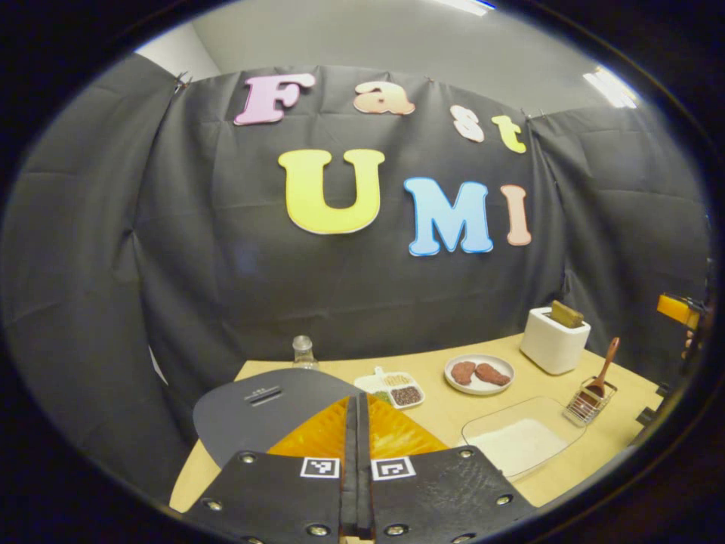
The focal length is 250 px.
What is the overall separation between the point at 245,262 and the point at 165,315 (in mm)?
349

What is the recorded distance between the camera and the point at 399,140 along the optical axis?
76.7 centimetres

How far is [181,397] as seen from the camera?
0.566m

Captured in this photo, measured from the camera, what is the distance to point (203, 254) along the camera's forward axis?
2.080 feet

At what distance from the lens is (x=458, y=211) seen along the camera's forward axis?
2.798 ft

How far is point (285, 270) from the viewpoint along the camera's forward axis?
2.401 ft

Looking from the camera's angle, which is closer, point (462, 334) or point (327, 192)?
point (327, 192)

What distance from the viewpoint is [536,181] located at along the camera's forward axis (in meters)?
0.942

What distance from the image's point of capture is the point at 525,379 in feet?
1.747

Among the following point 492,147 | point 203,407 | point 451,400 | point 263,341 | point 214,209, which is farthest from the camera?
point 492,147

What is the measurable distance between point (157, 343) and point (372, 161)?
1.018 m

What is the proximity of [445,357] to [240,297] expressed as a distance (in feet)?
2.411

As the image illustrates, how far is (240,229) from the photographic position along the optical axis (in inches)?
26.50

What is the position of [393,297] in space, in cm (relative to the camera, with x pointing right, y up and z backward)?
(11.2, -10.2, -84.7)

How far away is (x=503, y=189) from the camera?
2.929 feet

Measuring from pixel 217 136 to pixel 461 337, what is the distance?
4.384 ft

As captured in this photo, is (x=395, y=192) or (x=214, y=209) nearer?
(x=214, y=209)

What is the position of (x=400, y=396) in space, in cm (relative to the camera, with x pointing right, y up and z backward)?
(10.2, -36.6, -54.5)

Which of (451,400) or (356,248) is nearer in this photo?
(451,400)

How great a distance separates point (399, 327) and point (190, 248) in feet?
2.600

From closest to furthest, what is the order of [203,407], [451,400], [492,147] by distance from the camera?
[203,407], [451,400], [492,147]

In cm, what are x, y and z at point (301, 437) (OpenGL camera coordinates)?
(-2.7, -8.6, -8.3)

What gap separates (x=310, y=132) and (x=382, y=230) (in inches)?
18.73
